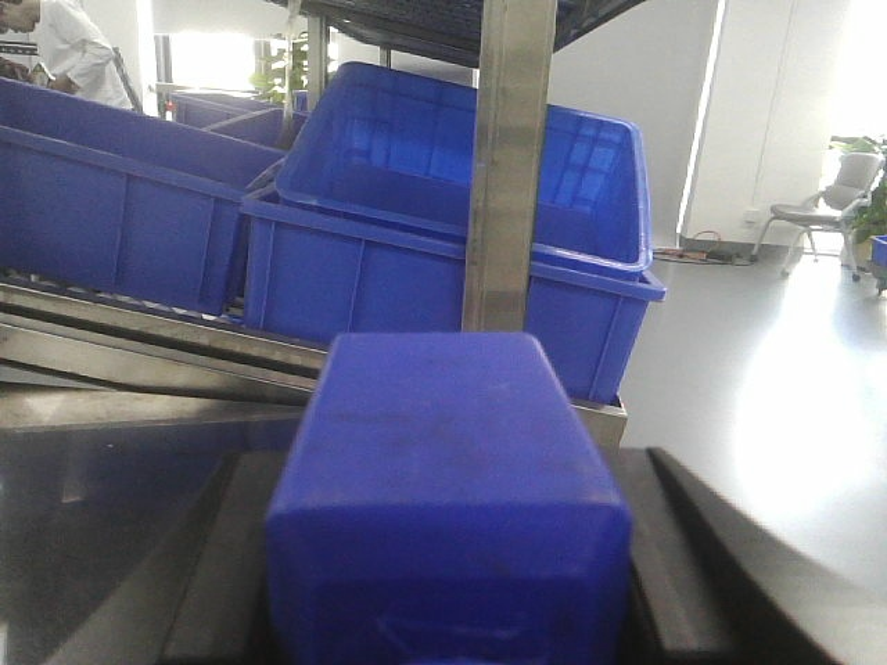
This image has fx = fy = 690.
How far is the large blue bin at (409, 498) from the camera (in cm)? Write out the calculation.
True size ≈ 3.7 cm
Edge pixels: (273, 498), (621, 498)
Apparent size = 621 - 273 = 348 px
Depth = focal length · true size / apparent size = 690 · 3.7 / 348 = 7.3 cm
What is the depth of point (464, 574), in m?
0.074
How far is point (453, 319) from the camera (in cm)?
78.0
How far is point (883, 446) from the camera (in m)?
2.249
